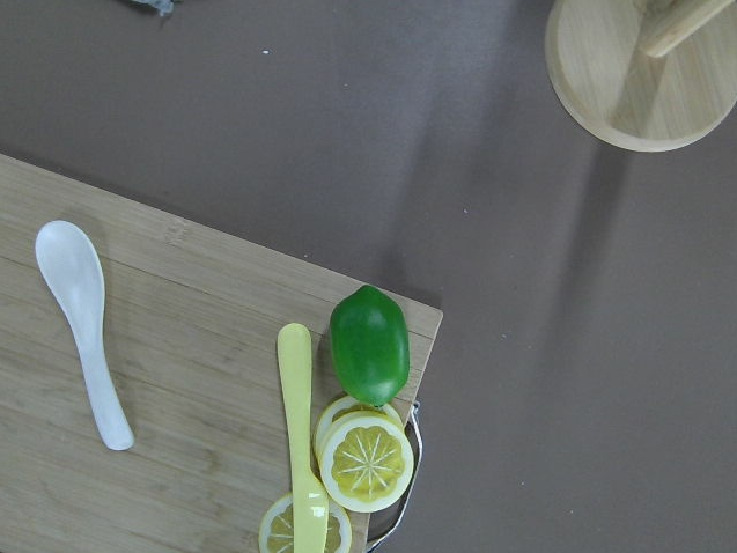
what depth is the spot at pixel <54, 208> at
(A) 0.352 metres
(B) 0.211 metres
A
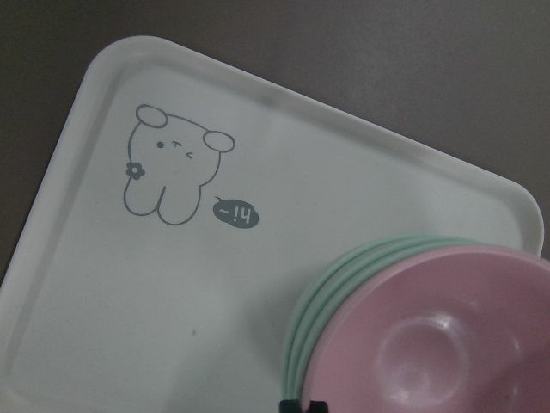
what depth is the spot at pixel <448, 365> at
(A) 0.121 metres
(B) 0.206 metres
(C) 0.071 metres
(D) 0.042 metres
B
